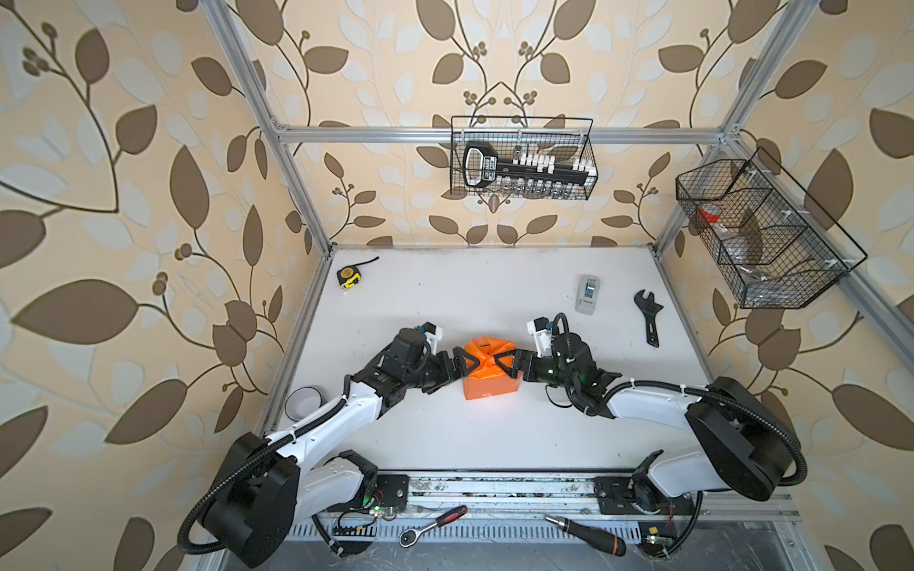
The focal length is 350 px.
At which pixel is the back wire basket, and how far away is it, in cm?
(544, 158), 82.4 cm
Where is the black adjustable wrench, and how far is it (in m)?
(648, 306), 1.060 m
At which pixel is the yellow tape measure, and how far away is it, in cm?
(347, 275), 110.9 cm
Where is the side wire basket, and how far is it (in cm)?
(776, 248), 73.8 cm
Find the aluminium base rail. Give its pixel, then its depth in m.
(390, 497), 0.749 m
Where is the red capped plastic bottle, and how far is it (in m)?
(710, 212), 0.892 m
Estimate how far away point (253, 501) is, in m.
0.43
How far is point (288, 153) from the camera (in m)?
0.99
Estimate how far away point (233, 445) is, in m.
0.43
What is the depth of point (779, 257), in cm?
74.0
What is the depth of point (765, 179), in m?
0.78
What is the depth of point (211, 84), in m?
0.73
